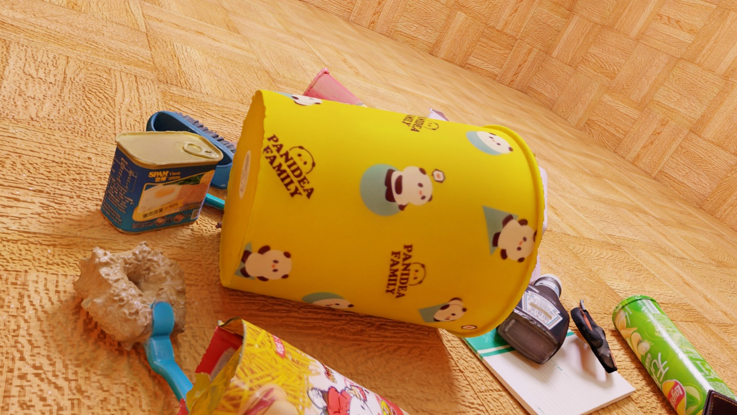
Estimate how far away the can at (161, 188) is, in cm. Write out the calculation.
Edge pixels: (101, 212), (223, 156)
Physical size parallel to the image plane ~ 13.3 cm
Size in the image = sqrt((223 - 101)**2 + (212 - 156)**2) = 134 px
Focal length ~ 530 px
Depth = focal length * physical size / size in the image = 530 * 13.3 / 134 = 52.6 cm
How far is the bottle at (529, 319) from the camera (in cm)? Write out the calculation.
Edge pixels: (559, 279), (511, 346)
Physical size parallel to the image plane ~ 10.6 cm
Size in the image = sqrt((559 - 511)**2 + (346 - 279)**2) = 82 px
Depth = focal length * physical size / size in the image = 530 * 10.6 / 82 = 68.5 cm
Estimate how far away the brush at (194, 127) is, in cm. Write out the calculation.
Edge pixels: (151, 115), (228, 180)
Physical size parallel to the image plane ~ 12.3 cm
Size in the image = sqrt((228 - 151)**2 + (180 - 115)**2) = 101 px
Depth = focal length * physical size / size in the image = 530 * 12.3 / 101 = 64.5 cm
